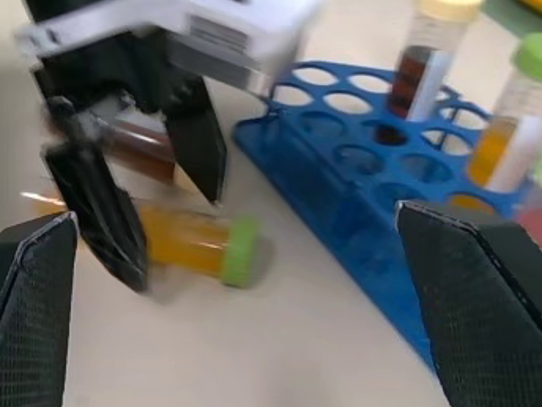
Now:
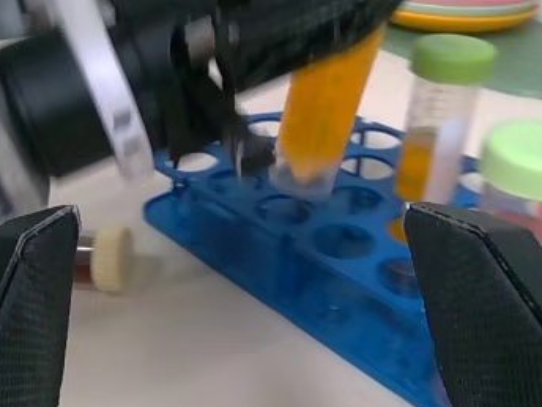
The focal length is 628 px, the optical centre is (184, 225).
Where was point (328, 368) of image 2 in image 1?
[357, 305]
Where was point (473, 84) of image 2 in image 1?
out of view
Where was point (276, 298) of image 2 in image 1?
[330, 236]
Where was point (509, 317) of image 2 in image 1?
on the gripper
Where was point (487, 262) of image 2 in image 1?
on the gripper
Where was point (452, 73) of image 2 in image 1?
out of view
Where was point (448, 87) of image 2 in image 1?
out of view
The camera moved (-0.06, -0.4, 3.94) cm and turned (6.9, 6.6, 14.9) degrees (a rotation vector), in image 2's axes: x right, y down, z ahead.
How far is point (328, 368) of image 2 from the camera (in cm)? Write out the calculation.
In image 1: (357, 305)
Lens distortion: small
With the camera's turn undone = (357, 305) rotated by (-6.9, -6.6, -14.9) degrees = (309, 341)
Parallax in y = 341 - 368 = -27 px
Pixels from centre = 341 - 225 = 116 px
Depth = (focal length · move down - pixels from centre · move ahead) / parallax = (628 · (-0.4) - 116 · 3.94) / (-27) = (-251.2 - 457.04) / (-27) = -708.24 / (-27) = 26.2 cm
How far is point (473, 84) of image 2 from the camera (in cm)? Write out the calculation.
In image 1: out of view, so can't triangulate
Estimated depth ≈ 25.5 cm
